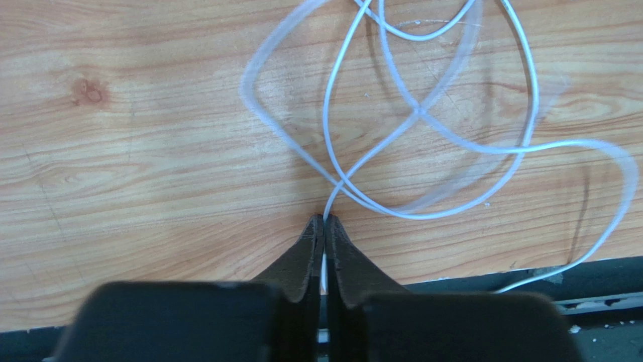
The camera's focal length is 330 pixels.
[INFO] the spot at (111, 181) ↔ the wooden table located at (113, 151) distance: 1.5 centimeters.
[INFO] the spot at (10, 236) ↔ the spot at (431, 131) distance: 20.9 centimeters.
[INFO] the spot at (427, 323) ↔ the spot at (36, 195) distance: 19.1 centimeters.
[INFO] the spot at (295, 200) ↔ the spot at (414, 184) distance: 5.4 centimeters.
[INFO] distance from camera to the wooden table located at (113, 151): 14.4 centimeters.
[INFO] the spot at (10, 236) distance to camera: 16.1 centimeters.
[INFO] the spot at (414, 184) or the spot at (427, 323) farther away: The spot at (414, 184).
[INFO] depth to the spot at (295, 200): 15.0 centimeters.
